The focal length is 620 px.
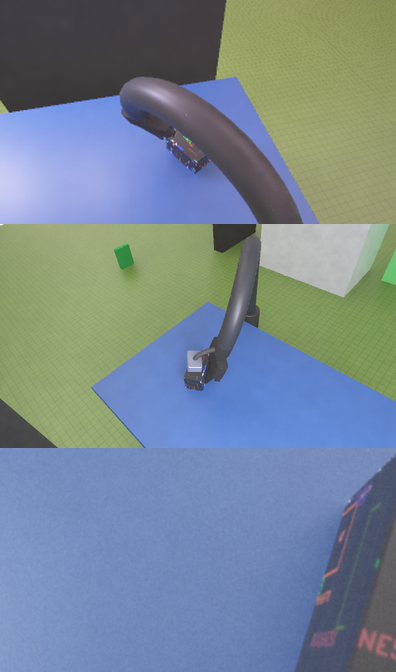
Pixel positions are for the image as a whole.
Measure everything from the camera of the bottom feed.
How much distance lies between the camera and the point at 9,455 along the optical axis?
0.196 metres

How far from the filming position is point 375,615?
125 millimetres

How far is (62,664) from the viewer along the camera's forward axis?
0.612 feet

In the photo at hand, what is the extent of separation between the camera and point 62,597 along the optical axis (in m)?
0.189

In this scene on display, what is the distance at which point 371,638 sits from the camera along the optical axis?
0.409 feet
